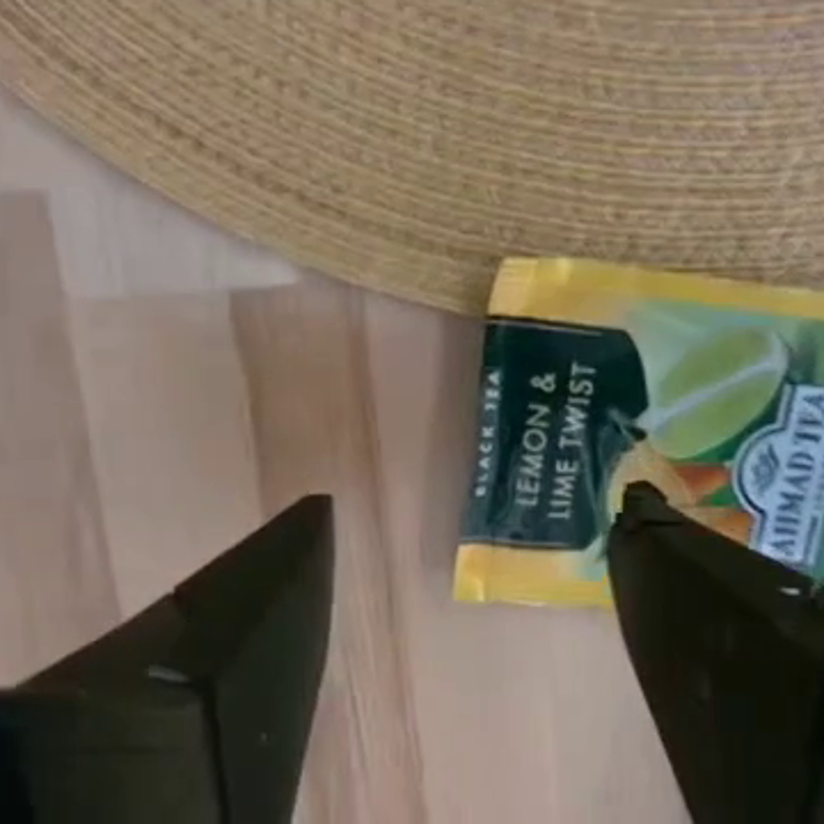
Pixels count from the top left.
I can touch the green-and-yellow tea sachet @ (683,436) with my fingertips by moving 0.04 metres right, 0.01 metres up and 0.03 metres forward.
